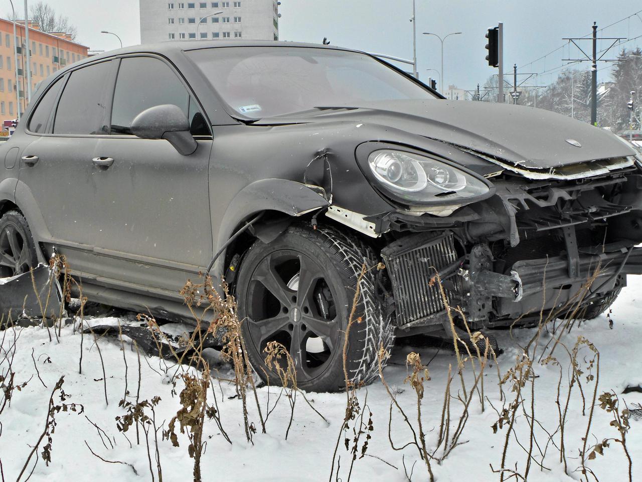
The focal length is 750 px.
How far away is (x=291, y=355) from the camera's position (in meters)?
3.42

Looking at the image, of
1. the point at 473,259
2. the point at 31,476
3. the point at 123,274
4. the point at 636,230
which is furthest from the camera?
the point at 123,274

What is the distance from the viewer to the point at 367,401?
10.6 ft

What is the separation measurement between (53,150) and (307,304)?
2.49 m

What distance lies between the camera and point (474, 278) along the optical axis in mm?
3066

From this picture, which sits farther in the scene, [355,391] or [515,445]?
[355,391]

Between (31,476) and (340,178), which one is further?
(340,178)

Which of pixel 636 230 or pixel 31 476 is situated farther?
pixel 636 230

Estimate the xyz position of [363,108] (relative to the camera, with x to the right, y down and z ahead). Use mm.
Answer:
(211, -652, 3719)

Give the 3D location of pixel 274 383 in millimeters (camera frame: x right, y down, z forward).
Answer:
(-215, 660, 3490)

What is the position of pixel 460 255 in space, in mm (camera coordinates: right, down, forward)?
(591, 61, 3201)

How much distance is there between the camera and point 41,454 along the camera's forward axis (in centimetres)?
253

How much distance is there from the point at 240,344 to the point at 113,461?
74cm

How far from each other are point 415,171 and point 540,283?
2.44 ft

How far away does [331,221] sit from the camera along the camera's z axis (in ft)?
10.9

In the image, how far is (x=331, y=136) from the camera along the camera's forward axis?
3.24 m

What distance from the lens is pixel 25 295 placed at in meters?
4.64

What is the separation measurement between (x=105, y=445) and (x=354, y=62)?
9.94 ft

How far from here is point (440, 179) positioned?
300 centimetres

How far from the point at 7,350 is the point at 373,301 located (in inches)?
77.1

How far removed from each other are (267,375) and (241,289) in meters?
0.42

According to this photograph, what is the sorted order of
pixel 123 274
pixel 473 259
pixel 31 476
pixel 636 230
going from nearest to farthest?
pixel 31 476
pixel 473 259
pixel 636 230
pixel 123 274

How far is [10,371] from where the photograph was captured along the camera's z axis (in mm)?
3055
